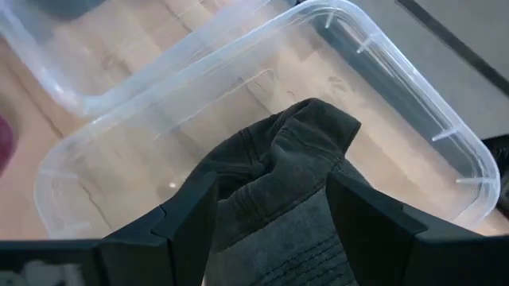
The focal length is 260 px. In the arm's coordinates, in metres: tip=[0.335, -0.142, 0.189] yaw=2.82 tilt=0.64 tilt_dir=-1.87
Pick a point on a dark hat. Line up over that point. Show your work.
Dark hat: at (277, 175)
Going straight down, the gripper lands at: (269, 200)
Gap right in the picture ≈ 0.006 m
Gap up in the picture ≈ 0.019 m
Picture right, in the arm's axes = (cos(yaw), sin(yaw)) = (cos(2.82), sin(2.82)) = (-0.949, 0.316)
Picture up, in the arm's axes = (-sin(yaw), cos(yaw)) = (-0.316, -0.949)
Move = gap right × picture right + gap up × picture up = 0.006 × (-0.949, 0.316) + 0.019 × (-0.316, -0.949) = (-0.012, -0.016) m
Goal = tip + move = (0.335, -0.142) + (-0.012, -0.016) = (0.323, -0.158) m
Length of the move = √((-0.012)² + (-0.016)²) = 0.02000 m
Lined up before moving (within 0.02 m)? 0.02000 ≥ 0.02, so no
